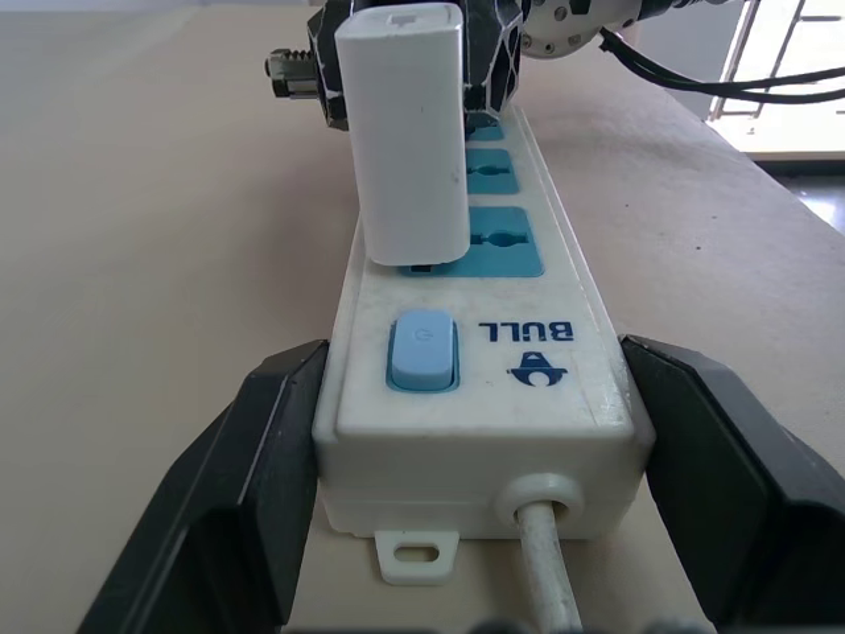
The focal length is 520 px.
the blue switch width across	1.2 cm.
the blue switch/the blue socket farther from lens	The blue socket.
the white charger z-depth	9.6 cm.
